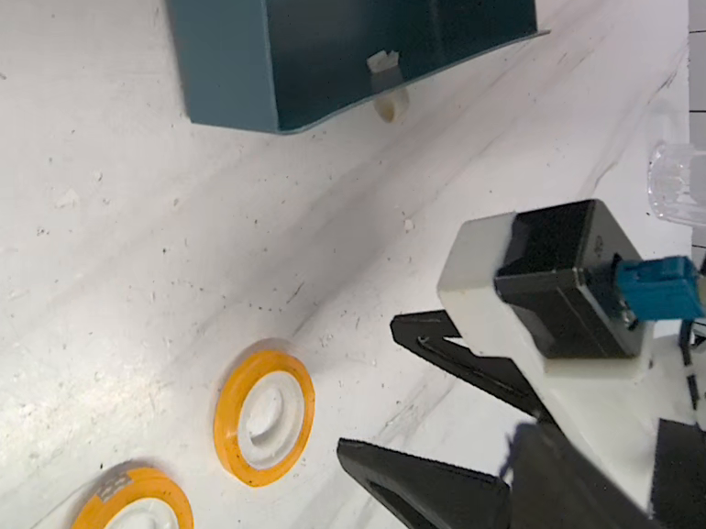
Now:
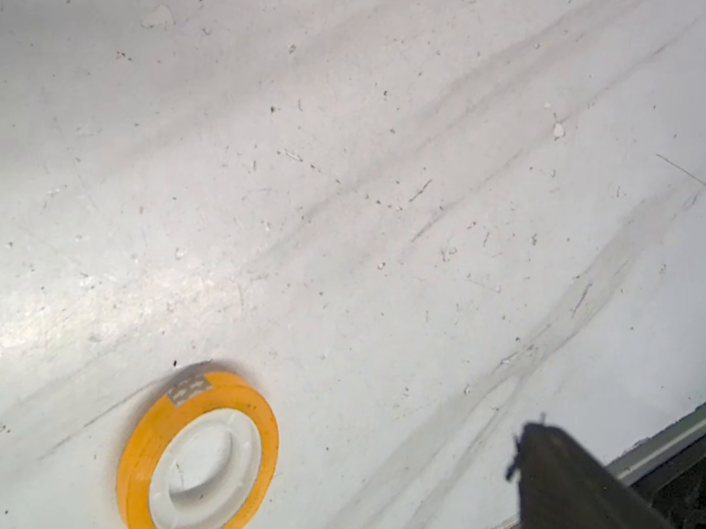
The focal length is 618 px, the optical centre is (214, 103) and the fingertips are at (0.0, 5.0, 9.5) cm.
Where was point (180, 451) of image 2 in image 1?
out of view
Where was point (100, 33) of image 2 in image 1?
[23, 218]
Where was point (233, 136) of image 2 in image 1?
[134, 276]
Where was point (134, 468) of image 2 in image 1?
out of view
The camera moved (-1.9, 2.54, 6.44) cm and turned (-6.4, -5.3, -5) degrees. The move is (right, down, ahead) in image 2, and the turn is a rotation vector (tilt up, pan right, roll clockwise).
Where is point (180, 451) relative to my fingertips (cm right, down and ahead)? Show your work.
Same point in image 1: out of view, so can't triangulate
Estimated depth: about 19.6 cm
Right of the camera: about -1.1 cm
Down from the camera: about 10.4 cm
From the fingertips = (right, down, depth) - fingertips = (-1.1, 10.4, 19.6) - (0.0, 5.0, 9.5) = (-1.1, 5.4, 10.1) cm
Between the fingers? no
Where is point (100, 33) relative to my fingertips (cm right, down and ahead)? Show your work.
Same point in image 1: (23, 218)
Lens distortion: small, but non-square pixels can throw off triangulation
Estimated depth: about 16.2 cm
Right of the camera = (x - centre x) * depth / focal length = (100 - 214) * 16.2 / 618 = -3.0 cm
Down from the camera = (y - centre y) * depth / focal length = (33 - 103) * 16.2 / 618 = -1.8 cm
From the fingertips = (right, down, depth) - fingertips = (-3.0, -1.8, 16.2) - (0.0, 5.0, 9.5) = (-3.0, -6.8, 6.7) cm
Between the fingers? no
